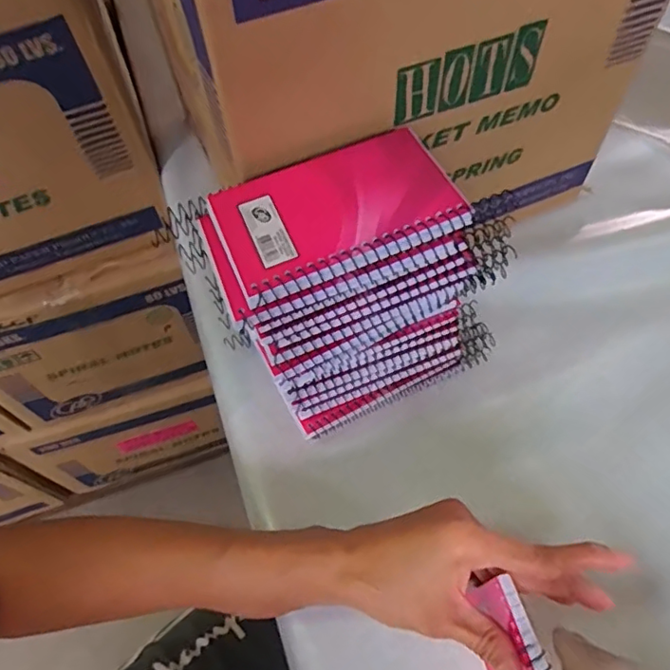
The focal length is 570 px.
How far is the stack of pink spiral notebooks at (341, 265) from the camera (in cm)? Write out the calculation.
Edge pixels: (225, 343), (504, 217)
Physical span ≈ 21.0 cm
Span in the image = √((504 - 225)² + (343 - 217)²) = 306 px
Depth = focal length · physical span / span in the image = 570 · 21.0 / 306 = 39.1 cm
